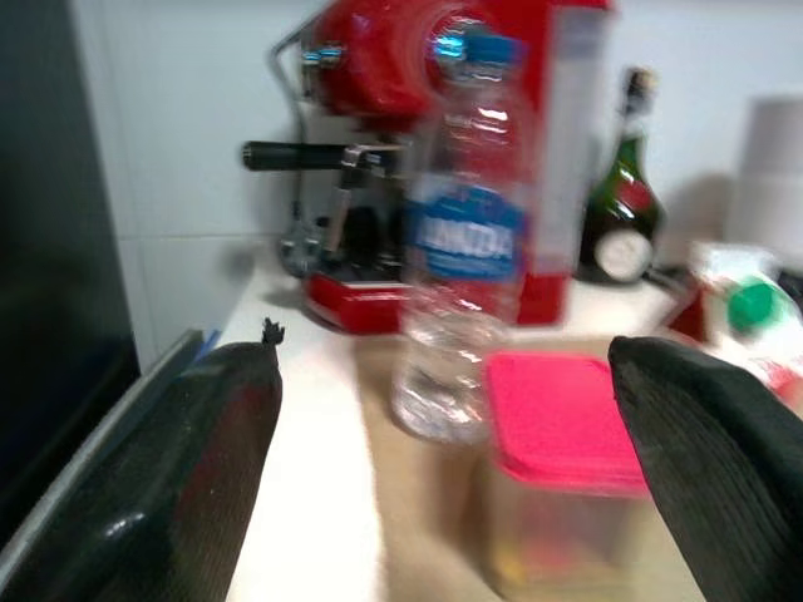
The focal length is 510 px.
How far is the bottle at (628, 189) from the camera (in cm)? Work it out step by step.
Physical size ≈ 23.3 cm
Edges: (614, 284), (646, 70)
Size in the image = √((646 - 614)² + (284 - 70)²) = 216 px
Distance from the camera = focal length × physical size / size in the image = 510 × 23.3 / 216 = 55.0 cm
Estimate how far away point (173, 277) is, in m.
0.62
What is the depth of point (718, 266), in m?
0.26
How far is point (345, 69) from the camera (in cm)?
38.5
